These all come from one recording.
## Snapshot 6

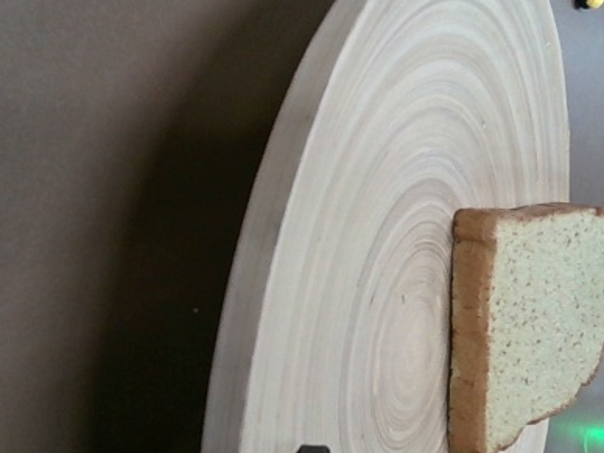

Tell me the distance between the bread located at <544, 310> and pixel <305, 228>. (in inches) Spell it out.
seven inches
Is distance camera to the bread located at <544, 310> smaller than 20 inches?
yes
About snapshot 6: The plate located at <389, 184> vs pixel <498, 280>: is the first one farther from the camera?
no
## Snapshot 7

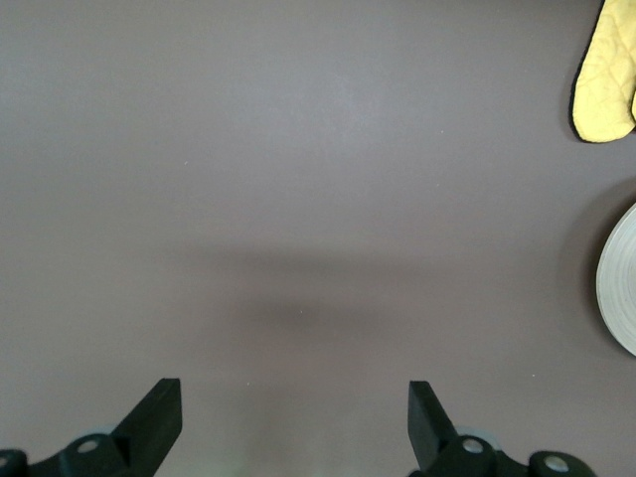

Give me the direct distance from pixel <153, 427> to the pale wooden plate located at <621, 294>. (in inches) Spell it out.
twenty-six inches
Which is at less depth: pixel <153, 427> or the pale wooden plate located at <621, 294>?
pixel <153, 427>
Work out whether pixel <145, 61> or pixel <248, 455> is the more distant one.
pixel <248, 455>
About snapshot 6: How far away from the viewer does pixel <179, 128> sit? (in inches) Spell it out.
five inches
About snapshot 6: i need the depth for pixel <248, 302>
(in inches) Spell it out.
four inches
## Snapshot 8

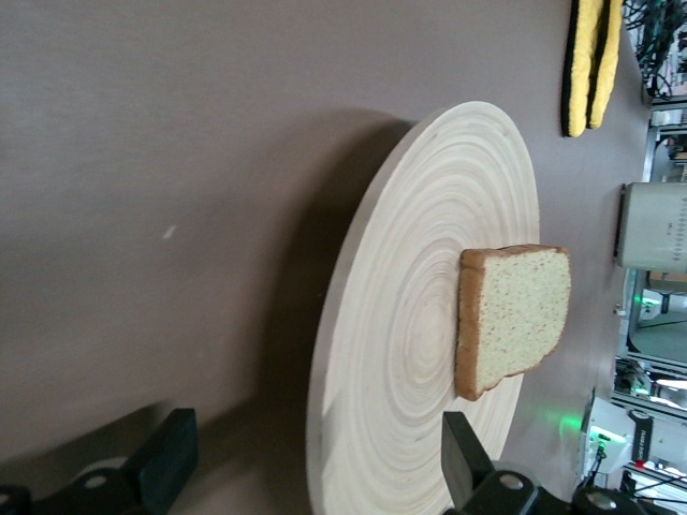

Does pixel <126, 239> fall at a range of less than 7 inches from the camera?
yes
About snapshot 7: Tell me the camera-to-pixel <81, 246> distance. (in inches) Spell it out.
twenty-three inches
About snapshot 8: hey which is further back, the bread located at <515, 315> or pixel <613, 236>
pixel <613, 236>
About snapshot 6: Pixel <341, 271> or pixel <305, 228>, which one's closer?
pixel <305, 228>
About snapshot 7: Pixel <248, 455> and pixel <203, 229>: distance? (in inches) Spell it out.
fifteen inches
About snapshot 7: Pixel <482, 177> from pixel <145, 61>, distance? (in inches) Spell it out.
twenty inches
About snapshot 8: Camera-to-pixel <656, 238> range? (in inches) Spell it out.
forty-four inches
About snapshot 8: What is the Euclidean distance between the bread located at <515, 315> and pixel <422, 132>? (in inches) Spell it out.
eight inches
